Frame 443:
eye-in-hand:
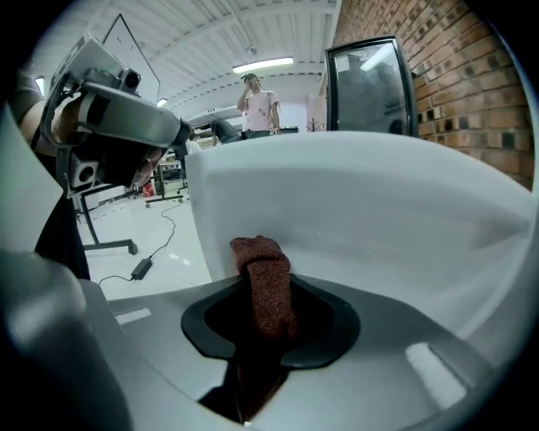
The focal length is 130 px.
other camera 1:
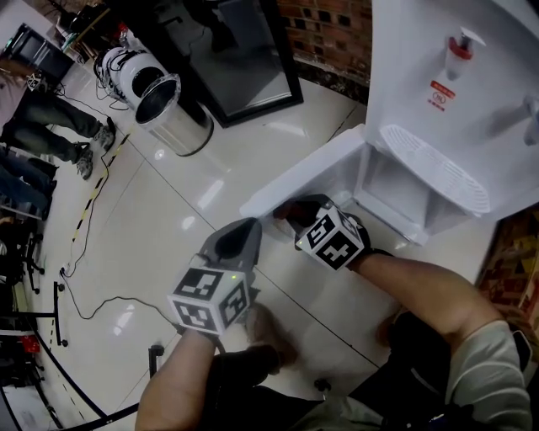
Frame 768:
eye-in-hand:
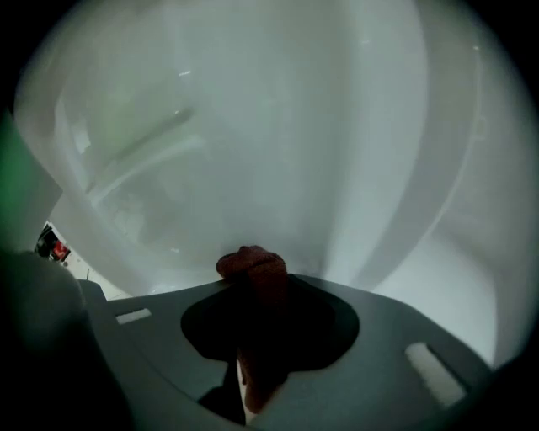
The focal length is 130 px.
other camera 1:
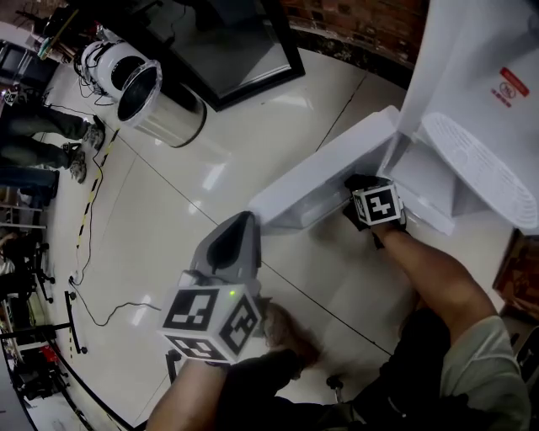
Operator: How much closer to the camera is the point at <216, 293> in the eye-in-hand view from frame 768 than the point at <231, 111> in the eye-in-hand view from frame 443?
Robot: 264cm.
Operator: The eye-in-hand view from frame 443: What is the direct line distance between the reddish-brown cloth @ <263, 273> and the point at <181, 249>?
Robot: 74cm.
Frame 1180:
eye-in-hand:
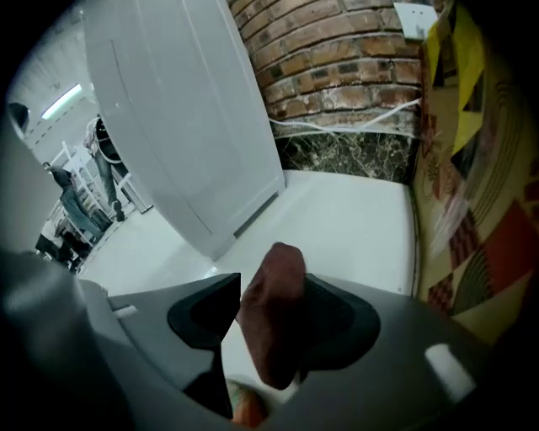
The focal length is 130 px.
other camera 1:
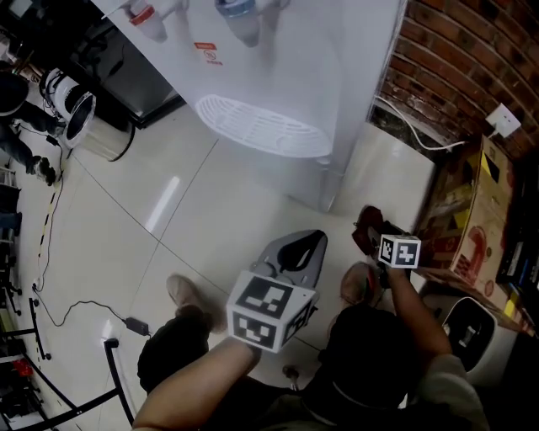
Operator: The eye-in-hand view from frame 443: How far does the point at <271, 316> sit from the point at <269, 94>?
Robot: 188cm.
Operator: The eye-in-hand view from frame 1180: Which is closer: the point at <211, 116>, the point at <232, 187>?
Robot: The point at <211, 116>.
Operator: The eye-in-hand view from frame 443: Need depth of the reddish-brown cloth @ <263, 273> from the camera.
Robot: 8cm.
